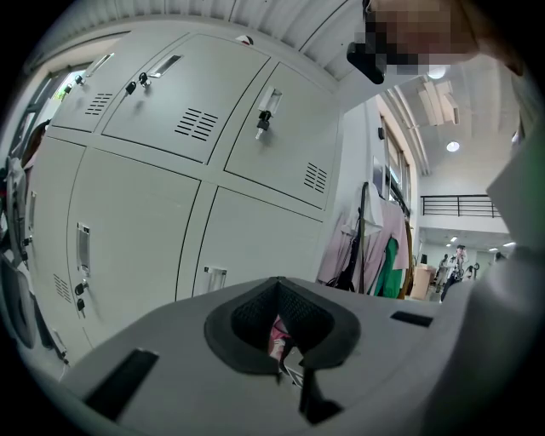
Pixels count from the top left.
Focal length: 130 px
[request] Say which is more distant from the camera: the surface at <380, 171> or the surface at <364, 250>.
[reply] surface at <380, 171>
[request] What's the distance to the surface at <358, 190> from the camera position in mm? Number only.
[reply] 857
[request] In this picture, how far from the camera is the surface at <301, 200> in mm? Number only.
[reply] 295
